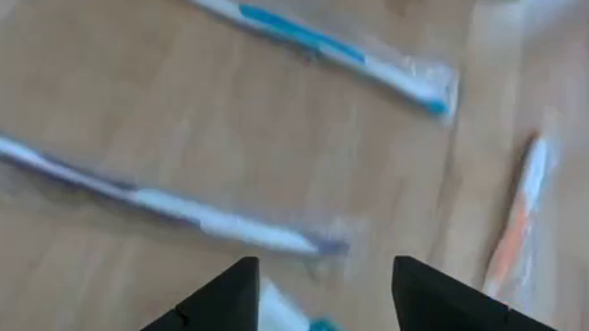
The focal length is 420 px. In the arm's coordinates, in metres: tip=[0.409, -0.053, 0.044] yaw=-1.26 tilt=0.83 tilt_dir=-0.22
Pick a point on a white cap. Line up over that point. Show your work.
White cap: pixel (284, 323)
Where the gripper would land: (254, 289)
Offset right in the picture ≈ 0.009 m
Offset up in the picture ≈ -0.011 m
Picture right, in the arm's axes = (cos(yaw), sin(yaw)) = (cos(-1.26), sin(-1.26)) = (0.306, -0.952)
Picture up, in the arm's axes = (-sin(yaw), cos(yaw)) = (0.952, 0.306)
Move = offset right * picture right + offset up * picture up = 0.009 * (0.306, -0.952) + (-0.011) * (0.952, 0.306) = (-0.008, -0.012) m
Target = tip + move = (0.409, -0.053) + (-0.008, -0.012) = (0.401, -0.065) m
Distance to move = sqrt((-0.008)^2 + (-0.012)^2) = 0.014 m
Lined up already (within 0.02 m)? 0.014 < 0.02, so yes
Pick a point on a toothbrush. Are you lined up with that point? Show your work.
Toothbrush: pixel (431, 90)
Where the gripper would land: (254, 289)
Offset right in the picture ≈ 0.092 m
Offset up in the picture ≈ 0.105 m
Picture right, in the arm's axes = (cos(yaw), sin(yaw)) = (cos(-1.26), sin(-1.26)) = (0.306, -0.952)
Picture up, in the arm's axes = (-sin(yaw), cos(yaw)) = (0.952, 0.306)
Move = offset right * picture right + offset up * picture up = 0.092 * (0.306, -0.952) + 0.105 * (0.952, 0.306) = (0.128, -0.055) m
Target = tip + move = (0.409, -0.053) + (0.128, -0.055) = (0.537, -0.108) m
Distance to move = sqrt(0.128^2 + (-0.055)^2) = 0.139 m
Lined up (within 0.02 m)? 0.139 >= 0.02, so no
